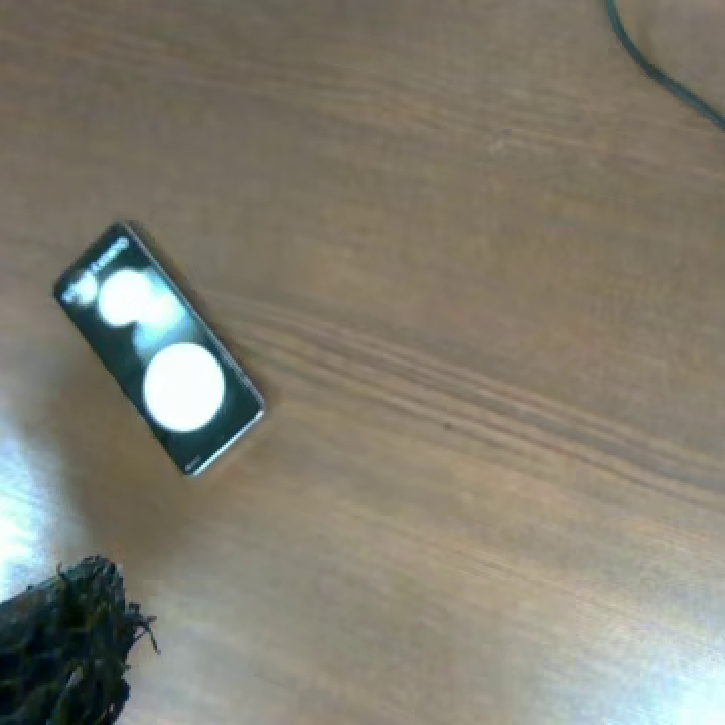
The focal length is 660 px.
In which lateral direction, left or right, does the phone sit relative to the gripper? Looks like left.
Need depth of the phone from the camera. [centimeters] Looks like 41.8cm.
